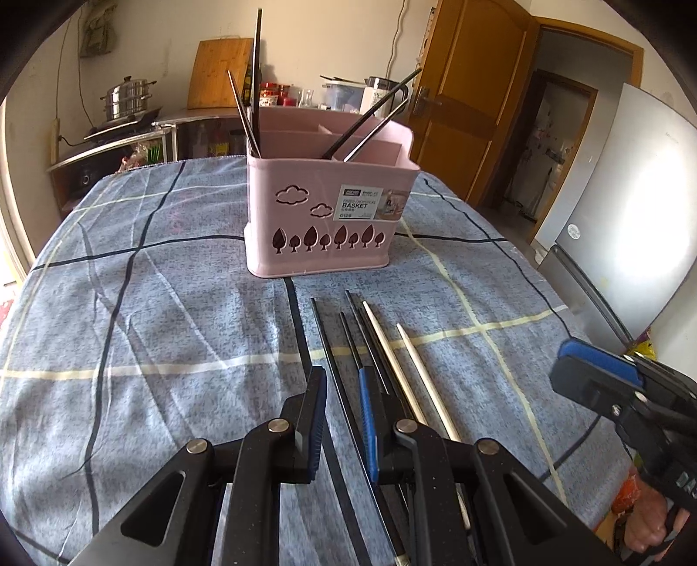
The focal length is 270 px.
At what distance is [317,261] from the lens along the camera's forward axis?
250 mm

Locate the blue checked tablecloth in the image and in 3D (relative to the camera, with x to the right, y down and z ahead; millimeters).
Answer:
[144,331], at (-157, 21, 165)

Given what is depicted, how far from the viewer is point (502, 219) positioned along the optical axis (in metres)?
2.658

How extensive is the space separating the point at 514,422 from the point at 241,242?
312mm

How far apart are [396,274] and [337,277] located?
0.062 metres

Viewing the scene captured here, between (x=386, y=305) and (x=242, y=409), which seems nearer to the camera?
(x=242, y=409)

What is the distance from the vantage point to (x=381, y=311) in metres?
0.231

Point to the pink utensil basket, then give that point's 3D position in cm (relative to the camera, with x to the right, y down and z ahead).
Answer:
[327,218], at (-1.5, -7.3, 21.7)

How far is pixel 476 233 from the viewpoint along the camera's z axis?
392 millimetres

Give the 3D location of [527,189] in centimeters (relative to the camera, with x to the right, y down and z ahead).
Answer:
(248.4, -157.2, 278.4)

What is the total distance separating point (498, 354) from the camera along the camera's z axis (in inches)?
8.66

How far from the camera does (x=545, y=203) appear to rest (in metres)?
2.828

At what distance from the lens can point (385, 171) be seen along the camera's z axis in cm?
19.7

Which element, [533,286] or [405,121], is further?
[405,121]

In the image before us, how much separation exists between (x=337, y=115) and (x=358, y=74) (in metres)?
1.481

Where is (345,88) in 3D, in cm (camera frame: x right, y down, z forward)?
(0.2, -110.5, 103.6)

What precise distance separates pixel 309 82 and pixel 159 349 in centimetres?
160.5

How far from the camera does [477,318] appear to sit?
0.812 feet

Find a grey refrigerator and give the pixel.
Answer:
[632,209]

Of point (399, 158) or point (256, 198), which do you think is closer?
point (256, 198)

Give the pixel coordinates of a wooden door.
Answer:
(466, 87)
